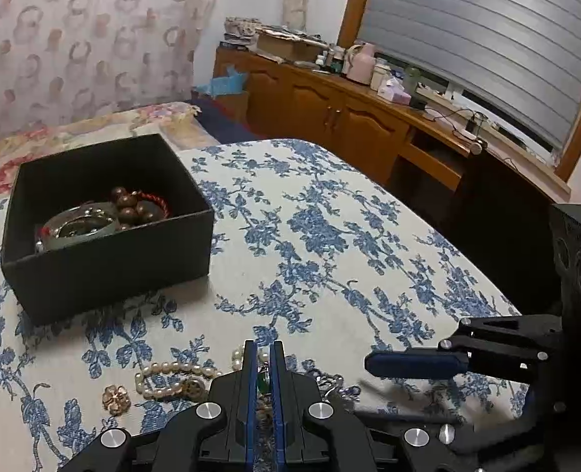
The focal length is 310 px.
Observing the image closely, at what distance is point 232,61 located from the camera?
1830 millimetres

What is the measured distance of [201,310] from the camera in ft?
0.603

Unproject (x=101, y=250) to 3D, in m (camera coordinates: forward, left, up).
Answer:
(0.139, 0.099, -0.005)

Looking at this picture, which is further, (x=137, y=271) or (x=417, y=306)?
(x=417, y=306)

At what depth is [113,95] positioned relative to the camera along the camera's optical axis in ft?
5.267

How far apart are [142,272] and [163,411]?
0.083 meters

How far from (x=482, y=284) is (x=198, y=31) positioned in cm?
217.0

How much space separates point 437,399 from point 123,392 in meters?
0.198

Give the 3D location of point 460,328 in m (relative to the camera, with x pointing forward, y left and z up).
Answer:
(0.166, -0.109, -0.054)

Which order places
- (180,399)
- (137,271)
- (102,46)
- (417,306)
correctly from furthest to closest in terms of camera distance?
(102,46)
(417,306)
(137,271)
(180,399)

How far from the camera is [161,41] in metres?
1.577

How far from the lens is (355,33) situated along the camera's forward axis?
5.371 ft

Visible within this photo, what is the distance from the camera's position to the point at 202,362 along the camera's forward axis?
0.157 metres

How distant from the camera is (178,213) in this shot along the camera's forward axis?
231 millimetres

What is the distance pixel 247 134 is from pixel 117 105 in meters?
1.192

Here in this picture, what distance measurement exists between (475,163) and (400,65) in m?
1.232

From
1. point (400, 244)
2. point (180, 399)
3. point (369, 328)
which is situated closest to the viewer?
point (180, 399)

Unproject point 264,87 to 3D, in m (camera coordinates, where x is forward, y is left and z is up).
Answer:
(1.695, 0.138, 0.898)

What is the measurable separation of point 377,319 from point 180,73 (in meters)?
2.145

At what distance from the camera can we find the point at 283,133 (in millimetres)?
1705

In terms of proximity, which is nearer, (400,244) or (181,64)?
(400,244)

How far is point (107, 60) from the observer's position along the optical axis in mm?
1431

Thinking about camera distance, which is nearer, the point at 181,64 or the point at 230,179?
the point at 230,179
